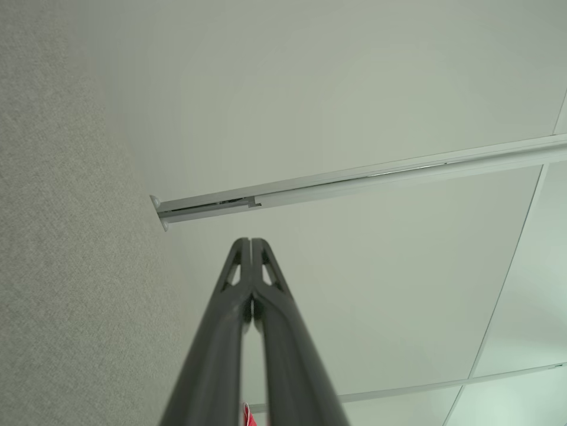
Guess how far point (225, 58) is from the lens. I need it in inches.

Depth: 23.7 in.

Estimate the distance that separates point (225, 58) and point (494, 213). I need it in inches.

Straight line: 33.0 in.

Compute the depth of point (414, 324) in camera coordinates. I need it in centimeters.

Its depth is about 106.2 cm.

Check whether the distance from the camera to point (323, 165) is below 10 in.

no

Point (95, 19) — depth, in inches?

It's 20.9 in away.

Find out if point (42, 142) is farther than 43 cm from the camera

no

